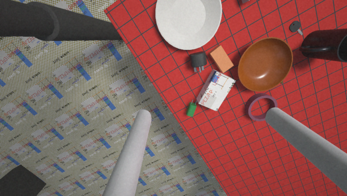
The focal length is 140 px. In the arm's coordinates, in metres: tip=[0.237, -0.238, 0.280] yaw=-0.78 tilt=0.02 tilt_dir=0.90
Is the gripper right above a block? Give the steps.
Block: at (220, 58)
Going straight down, the gripper lands at: (182, 62)
Gap right in the image ≈ 0.108 m
Gap up in the image ≈ 0.011 m
Image right, in the arm's axes = (cos(yaw), sin(yaw)) = (cos(-0.78), sin(-0.78)) = (0.711, -0.703)
Image up, in the arm's axes = (-sin(yaw), cos(yaw)) = (0.703, 0.711)
Move = gap right × image right + gap up × image up = 0.108 × (0.711, -0.703) + 0.011 × (0.703, 0.711) = (0.085, -0.068) m
Goal = tip + move = (0.237, -0.238) + (0.085, -0.068) = (0.322, -0.306) m
Length of the move = √(0.085² + (-0.068)²) = 0.109 m
Lined up (within 0.02 m)? 0.109 ≥ 0.02, so no
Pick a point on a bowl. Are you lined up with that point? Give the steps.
Bowl: at (265, 64)
Going straight down, the gripper lands at: (182, 62)
Gap right in the image ≈ 0.247 m
Gap up in the image ≈ -0.008 m
Image right, in the arm's axes = (cos(yaw), sin(yaw)) = (cos(-0.78), sin(-0.78)) = (0.711, -0.703)
Image up, in the arm's axes = (-sin(yaw), cos(yaw)) = (0.703, 0.711)
Move = gap right × image right + gap up × image up = 0.247 × (0.711, -0.703) + (-0.008) × (0.703, 0.711) = (0.170, -0.179) m
Goal = tip + move = (0.237, -0.238) + (0.170, -0.179) = (0.407, -0.417) m
Length of the move = √(0.170² + (-0.179)²) = 0.247 m
Lined up (within 0.02 m)? 0.247 ≥ 0.02, so no
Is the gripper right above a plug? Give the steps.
Plug: at (198, 60)
Going straight down, the gripper lands at: (182, 62)
Gap right in the image ≈ 0.040 m
Gap up in the image ≈ 0.010 m
Image right, in the arm's axes = (cos(yaw), sin(yaw)) = (cos(-0.78), sin(-0.78)) = (0.711, -0.703)
Image up, in the arm's axes = (-sin(yaw), cos(yaw)) = (0.703, 0.711)
Move = gap right × image right + gap up × image up = 0.040 × (0.711, -0.703) + 0.010 × (0.703, 0.711) = (0.035, -0.021) m
Goal = tip + move = (0.237, -0.238) + (0.035, -0.021) = (0.272, -0.259) m
Length of the move = √(0.035² + (-0.021)²) = 0.041 m
Lined up (within 0.02 m)? 0.041 ≥ 0.02, so no
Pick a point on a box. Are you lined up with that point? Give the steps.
Box: at (215, 90)
Going straight down, the gripper lands at: (182, 62)
Gap right in the image ≈ 0.094 m
Gap up in the image ≈ -0.075 m
Image right, in the arm's axes = (cos(yaw), sin(yaw)) = (cos(-0.78), sin(-0.78)) = (0.711, -0.703)
Image up, in the arm's axes = (-sin(yaw), cos(yaw)) = (0.703, 0.711)
Move = gap right × image right + gap up × image up = 0.094 × (0.711, -0.703) + (-0.075) × (0.703, 0.711) = (0.014, -0.119) m
Goal = tip + move = (0.237, -0.238) + (0.014, -0.119) = (0.251, -0.357) m
Length of the move = √(0.014² + (-0.119)²) = 0.120 m
Lined up (within 0.02 m)? 0.120 ≥ 0.02, so no
